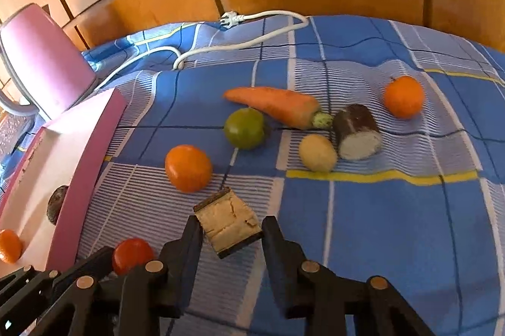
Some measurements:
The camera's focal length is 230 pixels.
Prompt: If the small orange located at (403, 95) and the potato were packed into a tray keeping their left-to-right order from the photo, which end would the potato go in, right or left?
Response: left

Prompt: Sweeping your eyes across from the left edge, would the dark cut cylinder located at (356, 132) be seen after or before the midpoint?
Response: after

Prompt: Suppose this picture is shown in a mirrored, selfie-style preview. Does the green fruit located at (244, 128) appear on the left or right side of the dark cut cylinder located at (356, 132)?
Response: right

Prompt: If the image were rotated by 180 degrees, would the small orange located at (403, 95) lie to the left or right of the carrot?
Response: left

